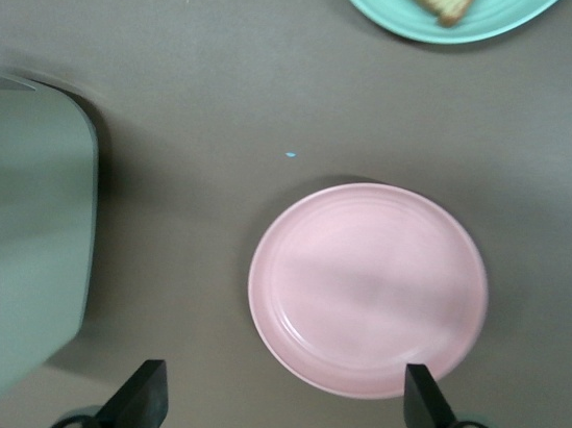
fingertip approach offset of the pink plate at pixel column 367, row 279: 19.7 cm.
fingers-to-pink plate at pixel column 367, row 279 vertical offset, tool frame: 0.3 cm up.
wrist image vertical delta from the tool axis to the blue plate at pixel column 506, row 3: 21.2 cm up.
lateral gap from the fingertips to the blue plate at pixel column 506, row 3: 14.7 cm right.
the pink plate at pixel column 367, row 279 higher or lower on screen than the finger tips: Higher.
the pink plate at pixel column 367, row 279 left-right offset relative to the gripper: 5.9 cm right.
